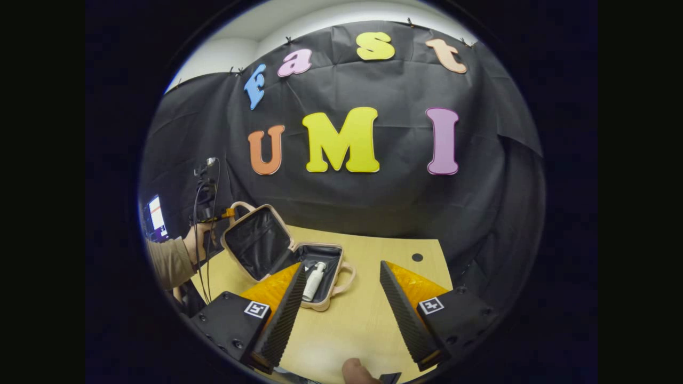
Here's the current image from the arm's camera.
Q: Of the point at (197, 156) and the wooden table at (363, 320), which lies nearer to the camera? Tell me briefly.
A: The wooden table at (363, 320) is closest.
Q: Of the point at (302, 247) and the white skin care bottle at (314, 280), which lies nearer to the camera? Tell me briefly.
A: The white skin care bottle at (314, 280) is closest.
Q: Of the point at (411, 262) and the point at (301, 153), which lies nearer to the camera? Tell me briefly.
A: The point at (411, 262) is closest.
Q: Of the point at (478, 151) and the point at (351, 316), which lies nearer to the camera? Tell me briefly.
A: The point at (351, 316) is closest.
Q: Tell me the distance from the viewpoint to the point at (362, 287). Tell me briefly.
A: Its depth is about 57.8 centimeters.
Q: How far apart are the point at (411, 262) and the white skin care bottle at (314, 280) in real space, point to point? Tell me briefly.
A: That's roughly 42.0 centimeters.
